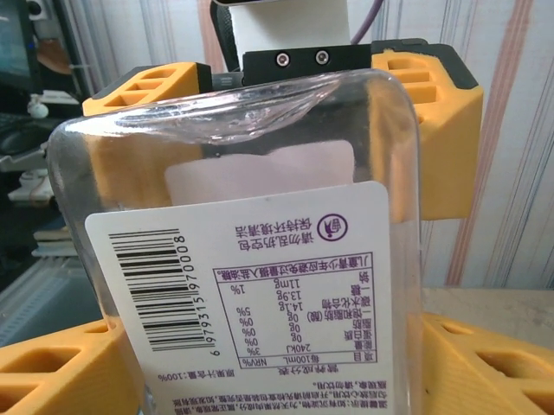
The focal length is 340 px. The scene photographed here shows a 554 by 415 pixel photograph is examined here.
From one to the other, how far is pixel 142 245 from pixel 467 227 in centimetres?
81.4

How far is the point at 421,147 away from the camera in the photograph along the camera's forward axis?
73 mm

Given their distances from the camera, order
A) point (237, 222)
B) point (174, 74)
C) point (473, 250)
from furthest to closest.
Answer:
point (473, 250), point (174, 74), point (237, 222)

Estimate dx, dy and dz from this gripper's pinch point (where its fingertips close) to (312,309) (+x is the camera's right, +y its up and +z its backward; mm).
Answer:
(7, 14, 28)

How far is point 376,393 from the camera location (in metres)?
0.071

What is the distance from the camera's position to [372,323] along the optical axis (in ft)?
0.217

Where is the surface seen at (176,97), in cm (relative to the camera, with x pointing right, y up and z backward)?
(-3.4, 3.7, -11.7)

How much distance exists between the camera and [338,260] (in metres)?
0.062

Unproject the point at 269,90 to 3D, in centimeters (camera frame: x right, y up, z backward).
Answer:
(-0.1, 1.9, -5.7)

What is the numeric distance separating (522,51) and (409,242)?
2.296ft

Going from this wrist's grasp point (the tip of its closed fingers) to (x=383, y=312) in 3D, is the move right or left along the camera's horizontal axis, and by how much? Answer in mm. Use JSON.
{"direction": "right", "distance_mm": 20}

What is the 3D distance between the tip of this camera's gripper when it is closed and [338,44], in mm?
114

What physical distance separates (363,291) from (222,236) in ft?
0.093

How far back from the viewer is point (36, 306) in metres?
0.760

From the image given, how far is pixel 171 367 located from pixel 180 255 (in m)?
0.026

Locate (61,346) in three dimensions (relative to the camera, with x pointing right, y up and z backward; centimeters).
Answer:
(-4.5, -3.0, -7.2)

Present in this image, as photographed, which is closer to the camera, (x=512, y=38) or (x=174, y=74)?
(x=174, y=74)

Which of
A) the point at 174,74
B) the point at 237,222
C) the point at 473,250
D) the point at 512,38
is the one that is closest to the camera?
the point at 237,222

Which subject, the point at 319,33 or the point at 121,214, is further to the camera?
the point at 319,33

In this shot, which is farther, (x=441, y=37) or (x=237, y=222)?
(x=441, y=37)

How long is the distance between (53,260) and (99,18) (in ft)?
2.078

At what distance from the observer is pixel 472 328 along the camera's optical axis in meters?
0.080

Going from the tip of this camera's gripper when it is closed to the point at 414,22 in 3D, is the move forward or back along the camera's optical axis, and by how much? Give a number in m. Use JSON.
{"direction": "forward", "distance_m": 0.479}

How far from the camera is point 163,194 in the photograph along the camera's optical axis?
6.0 centimetres

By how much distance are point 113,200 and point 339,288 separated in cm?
4.5

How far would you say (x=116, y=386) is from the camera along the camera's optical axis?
0.245ft

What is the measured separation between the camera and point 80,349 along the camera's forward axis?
70mm
